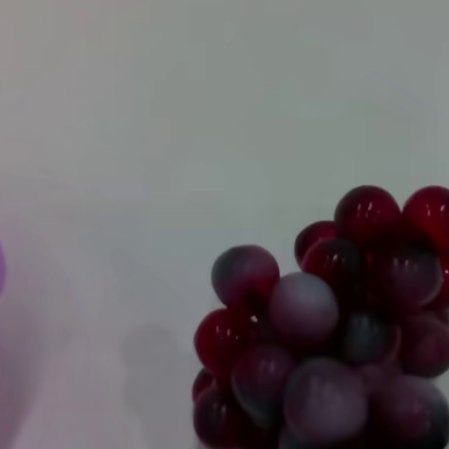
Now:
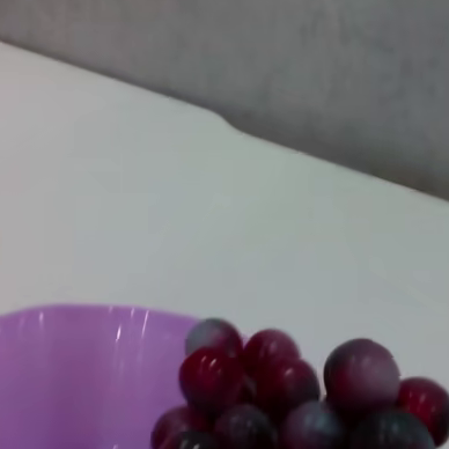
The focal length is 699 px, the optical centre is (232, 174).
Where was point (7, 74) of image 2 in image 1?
out of view
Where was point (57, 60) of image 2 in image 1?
out of view
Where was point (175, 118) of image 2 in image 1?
out of view
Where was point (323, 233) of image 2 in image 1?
out of view
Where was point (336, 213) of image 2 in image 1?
out of view
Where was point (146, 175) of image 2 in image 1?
out of view
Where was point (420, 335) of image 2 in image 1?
[130, 57]
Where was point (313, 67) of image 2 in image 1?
out of view
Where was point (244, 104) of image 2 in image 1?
out of view
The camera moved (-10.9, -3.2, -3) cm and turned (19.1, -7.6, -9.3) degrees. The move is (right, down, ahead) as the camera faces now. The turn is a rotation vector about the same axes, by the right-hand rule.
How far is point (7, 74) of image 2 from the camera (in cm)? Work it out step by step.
Match in image 1: out of view, so can't triangulate
Estimated depth ≈ 71.0 cm
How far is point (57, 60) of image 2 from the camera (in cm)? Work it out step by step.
Match in image 1: out of view, so can't triangulate
Estimated depth ≈ 75.7 cm
